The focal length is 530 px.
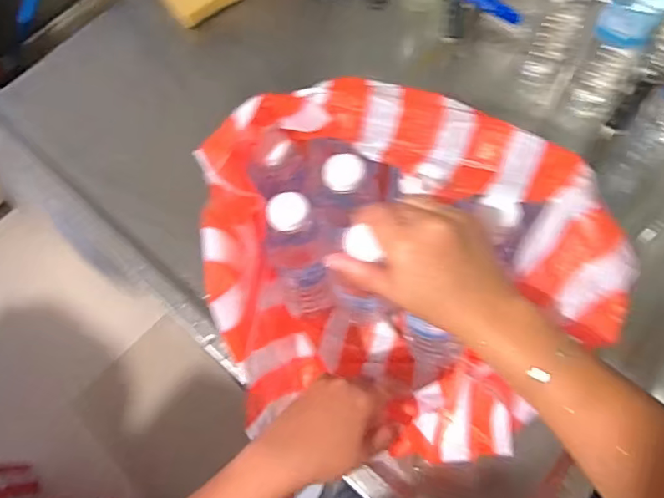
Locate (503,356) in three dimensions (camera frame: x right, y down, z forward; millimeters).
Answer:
(112, 70, 350)

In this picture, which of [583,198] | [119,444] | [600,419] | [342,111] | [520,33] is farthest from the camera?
[119,444]

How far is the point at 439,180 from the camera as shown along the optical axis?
0.42m

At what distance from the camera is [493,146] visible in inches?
17.12

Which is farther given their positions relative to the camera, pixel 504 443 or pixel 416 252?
pixel 504 443

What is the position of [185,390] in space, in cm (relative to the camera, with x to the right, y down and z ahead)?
(-42.0, 40.4, 150.3)

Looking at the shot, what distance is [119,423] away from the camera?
4.724 feet

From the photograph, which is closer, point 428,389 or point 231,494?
point 231,494

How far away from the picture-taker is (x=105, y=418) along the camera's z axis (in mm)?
1435

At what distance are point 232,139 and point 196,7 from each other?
0.46 m

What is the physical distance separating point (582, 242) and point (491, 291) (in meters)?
0.09

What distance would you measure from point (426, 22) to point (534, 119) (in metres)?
0.22

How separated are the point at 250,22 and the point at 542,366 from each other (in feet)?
2.30

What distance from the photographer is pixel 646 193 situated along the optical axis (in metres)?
0.71

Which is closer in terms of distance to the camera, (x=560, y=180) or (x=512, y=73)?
(x=560, y=180)

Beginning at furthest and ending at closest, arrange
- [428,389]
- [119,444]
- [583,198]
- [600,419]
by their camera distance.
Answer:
1. [119,444]
2. [428,389]
3. [583,198]
4. [600,419]

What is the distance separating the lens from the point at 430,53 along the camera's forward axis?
0.82 m

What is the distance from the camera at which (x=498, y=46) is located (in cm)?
76.9

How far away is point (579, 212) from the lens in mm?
384

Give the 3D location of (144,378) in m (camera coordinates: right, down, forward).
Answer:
(-0.528, 0.365, 1.476)

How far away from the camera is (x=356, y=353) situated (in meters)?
0.58

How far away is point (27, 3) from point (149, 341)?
889 millimetres

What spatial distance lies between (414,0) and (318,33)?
0.506 ft
